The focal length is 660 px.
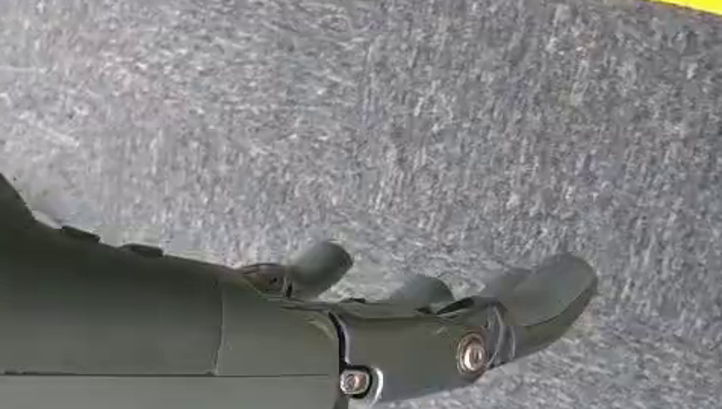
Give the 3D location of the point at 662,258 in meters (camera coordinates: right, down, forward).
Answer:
(0.302, 0.054, 0.635)

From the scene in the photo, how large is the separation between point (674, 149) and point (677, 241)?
0.092 meters

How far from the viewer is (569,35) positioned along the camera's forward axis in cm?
64.3

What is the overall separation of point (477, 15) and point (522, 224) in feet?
0.766

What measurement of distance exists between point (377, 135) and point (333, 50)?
0.394ft

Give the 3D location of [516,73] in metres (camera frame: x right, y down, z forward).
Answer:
(0.166, -0.139, 0.682)

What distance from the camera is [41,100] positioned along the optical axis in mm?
1185

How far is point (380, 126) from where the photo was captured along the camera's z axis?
0.793 m

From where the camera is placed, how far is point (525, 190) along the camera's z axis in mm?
703

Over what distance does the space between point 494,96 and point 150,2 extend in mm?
563

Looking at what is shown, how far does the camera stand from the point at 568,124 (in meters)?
0.662

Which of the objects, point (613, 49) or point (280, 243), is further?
point (280, 243)

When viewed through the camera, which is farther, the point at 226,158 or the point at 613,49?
the point at 226,158

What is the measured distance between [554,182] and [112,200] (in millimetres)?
754

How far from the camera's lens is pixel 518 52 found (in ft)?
2.222

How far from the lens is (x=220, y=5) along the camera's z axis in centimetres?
90.7

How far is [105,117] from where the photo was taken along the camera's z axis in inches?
43.01

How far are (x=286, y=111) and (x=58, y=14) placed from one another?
506 mm

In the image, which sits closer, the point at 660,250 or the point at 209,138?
the point at 660,250

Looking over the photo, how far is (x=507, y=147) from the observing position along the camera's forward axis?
0.705 meters

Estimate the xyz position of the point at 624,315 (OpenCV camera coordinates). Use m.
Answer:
(0.277, 0.117, 0.670)
